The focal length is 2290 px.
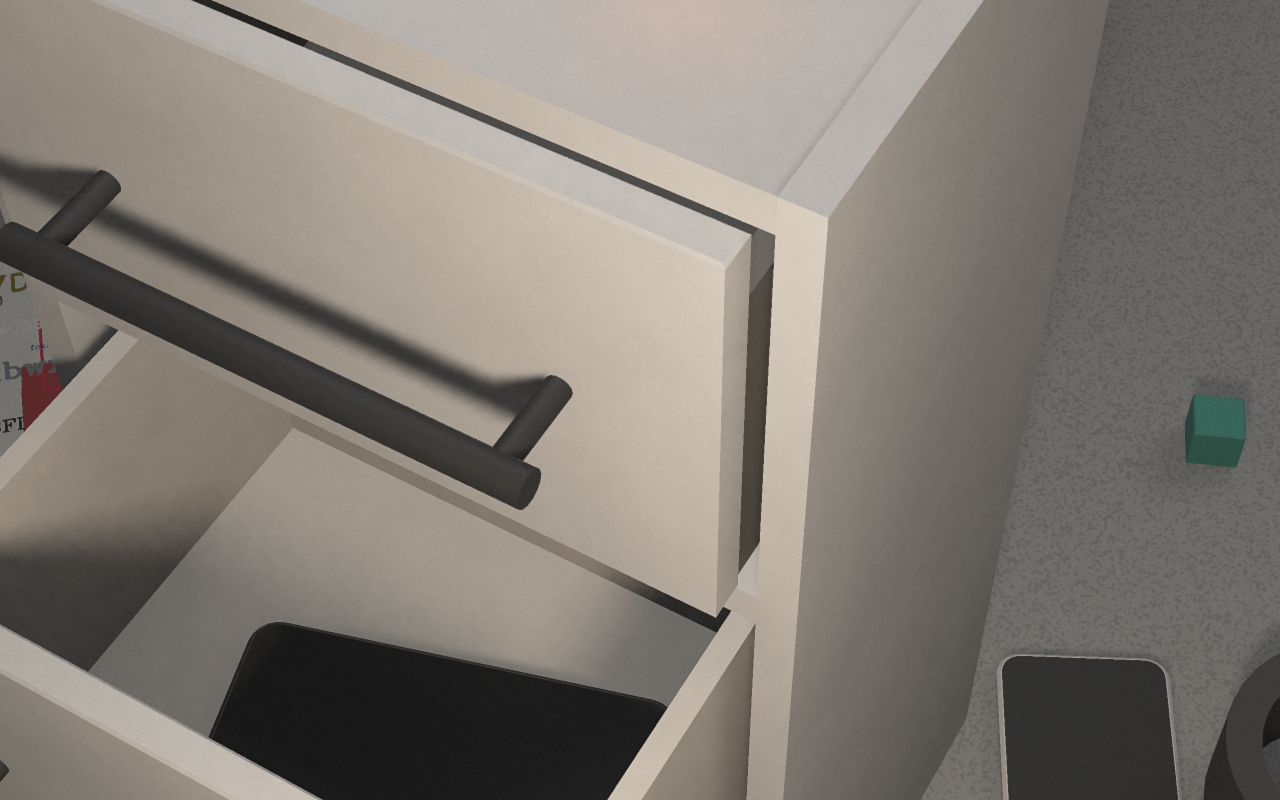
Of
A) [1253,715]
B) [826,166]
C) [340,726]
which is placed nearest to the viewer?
[826,166]

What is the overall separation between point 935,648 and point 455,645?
0.17 m

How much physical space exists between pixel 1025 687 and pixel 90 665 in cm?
39.3

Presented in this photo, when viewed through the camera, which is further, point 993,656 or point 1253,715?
point 993,656

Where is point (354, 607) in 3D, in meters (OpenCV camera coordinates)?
(-0.099, 0.072, 0.793)

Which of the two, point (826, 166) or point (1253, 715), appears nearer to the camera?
point (826, 166)

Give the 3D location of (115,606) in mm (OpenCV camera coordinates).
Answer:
(-178, 70, 777)

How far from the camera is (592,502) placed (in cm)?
59.6

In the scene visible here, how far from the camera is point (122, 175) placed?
23.72 inches

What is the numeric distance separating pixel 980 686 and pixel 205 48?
53.5 cm

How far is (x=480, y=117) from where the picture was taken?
2.357 ft

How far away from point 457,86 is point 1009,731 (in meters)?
0.51

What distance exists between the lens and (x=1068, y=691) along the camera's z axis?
957mm

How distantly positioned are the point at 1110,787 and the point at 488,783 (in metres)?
0.31

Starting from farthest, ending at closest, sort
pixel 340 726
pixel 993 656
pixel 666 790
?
pixel 993 656 > pixel 340 726 > pixel 666 790

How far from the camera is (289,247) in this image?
584 millimetres

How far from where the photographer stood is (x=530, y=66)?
513 millimetres

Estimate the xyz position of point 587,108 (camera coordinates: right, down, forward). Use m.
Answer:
(-0.012, -0.064, 0.505)

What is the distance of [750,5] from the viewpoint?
52.4 cm

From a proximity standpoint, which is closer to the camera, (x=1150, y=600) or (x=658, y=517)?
(x=658, y=517)

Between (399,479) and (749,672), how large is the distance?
20.1 cm

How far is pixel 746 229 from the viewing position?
0.69m

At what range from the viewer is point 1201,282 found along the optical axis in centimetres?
110.4
